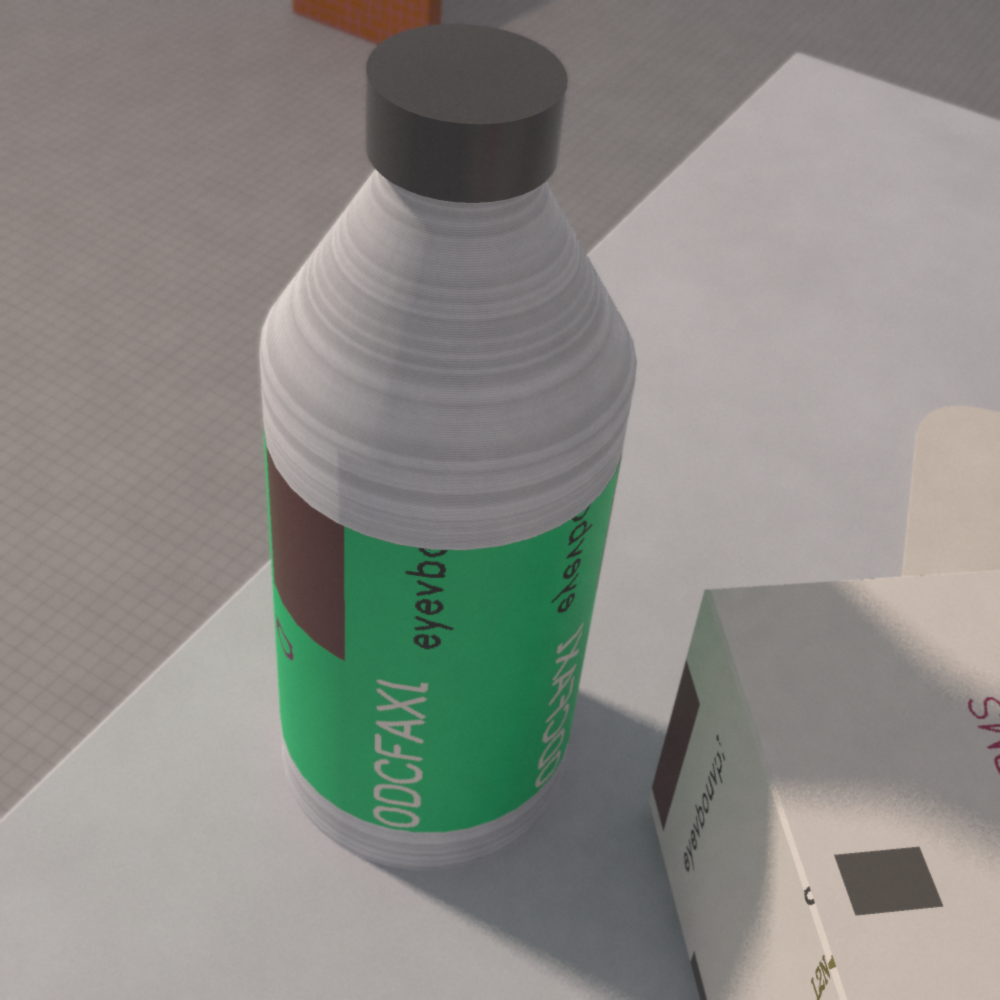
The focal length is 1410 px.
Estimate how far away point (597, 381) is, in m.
0.23
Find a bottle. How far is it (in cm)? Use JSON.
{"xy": [441, 462], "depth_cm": 22.3}
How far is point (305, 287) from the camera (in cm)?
23.2
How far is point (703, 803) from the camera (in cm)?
27.9
